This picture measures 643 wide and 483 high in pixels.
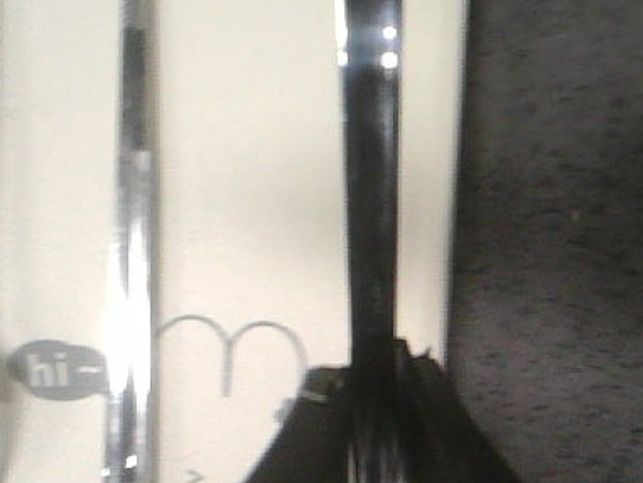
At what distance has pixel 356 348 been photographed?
0.117 meters

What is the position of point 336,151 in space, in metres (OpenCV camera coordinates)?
(0.004, -0.026, 0.240)

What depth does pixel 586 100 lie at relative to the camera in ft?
0.752

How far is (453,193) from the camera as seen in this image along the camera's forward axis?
23.3cm

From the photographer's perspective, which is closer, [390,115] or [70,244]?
[390,115]

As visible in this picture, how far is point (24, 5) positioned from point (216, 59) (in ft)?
0.194

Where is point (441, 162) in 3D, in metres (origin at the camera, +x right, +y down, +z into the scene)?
(0.034, -0.022, 0.230)

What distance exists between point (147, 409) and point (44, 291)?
0.154ft

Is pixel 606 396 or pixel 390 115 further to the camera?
pixel 606 396

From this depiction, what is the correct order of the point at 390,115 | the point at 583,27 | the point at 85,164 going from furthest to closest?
the point at 85,164 > the point at 583,27 > the point at 390,115

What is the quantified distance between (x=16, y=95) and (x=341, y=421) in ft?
0.622

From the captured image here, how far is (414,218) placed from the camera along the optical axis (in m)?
0.234

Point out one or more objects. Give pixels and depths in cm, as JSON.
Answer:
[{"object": "chopsticks", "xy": [134, 203], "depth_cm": 24.8}, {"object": "spoon", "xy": [370, 102], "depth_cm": 10.7}, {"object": "tray", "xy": [250, 17], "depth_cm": 23.8}]

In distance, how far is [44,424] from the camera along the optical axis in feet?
0.855

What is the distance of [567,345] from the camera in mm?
237

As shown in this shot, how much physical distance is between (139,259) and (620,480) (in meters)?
0.153

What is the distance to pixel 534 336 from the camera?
0.781ft

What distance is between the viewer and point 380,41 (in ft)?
0.343
